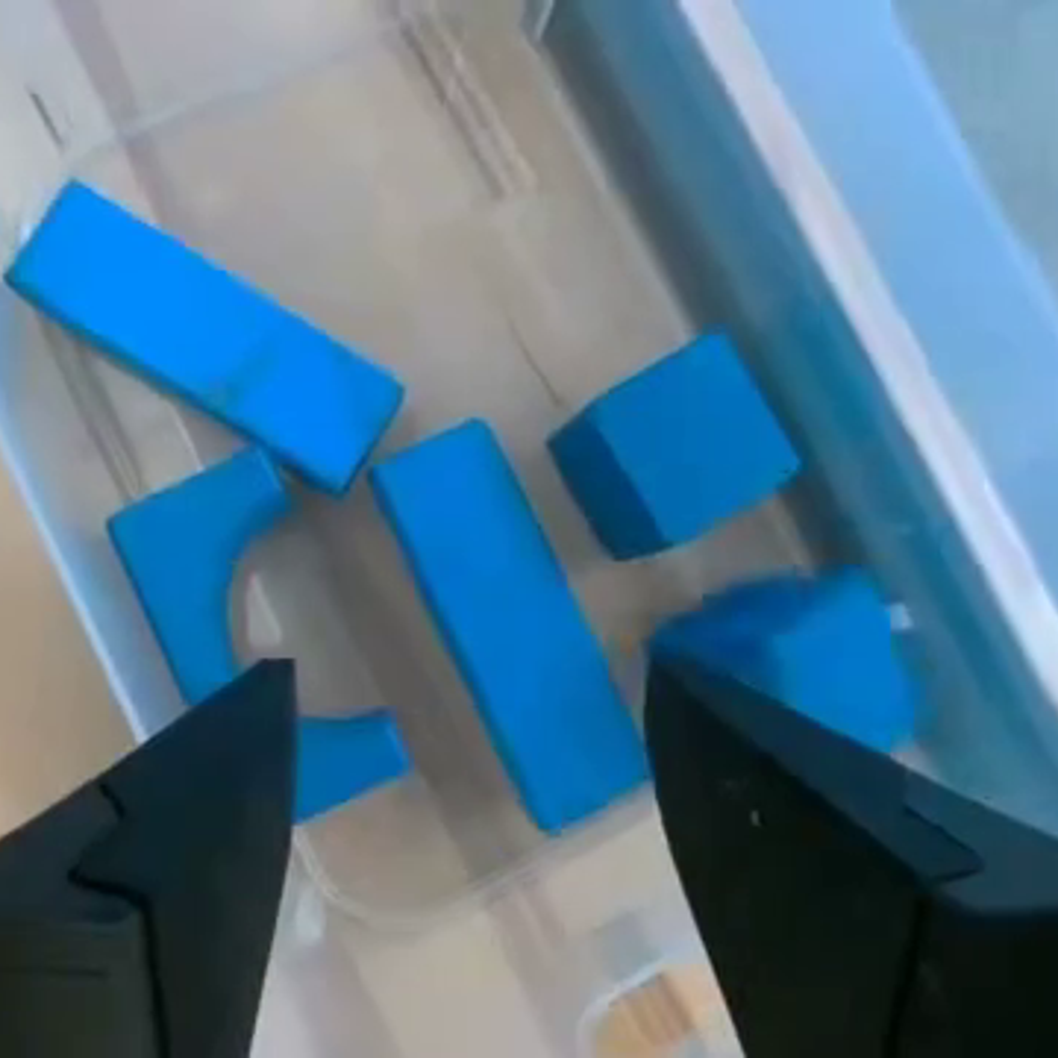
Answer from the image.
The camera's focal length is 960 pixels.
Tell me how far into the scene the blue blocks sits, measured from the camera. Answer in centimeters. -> Roughly 17.8 cm.
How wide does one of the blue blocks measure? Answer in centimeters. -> Approximately 2.5 cm.
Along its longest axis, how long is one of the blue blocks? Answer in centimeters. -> It's 7.7 cm long.
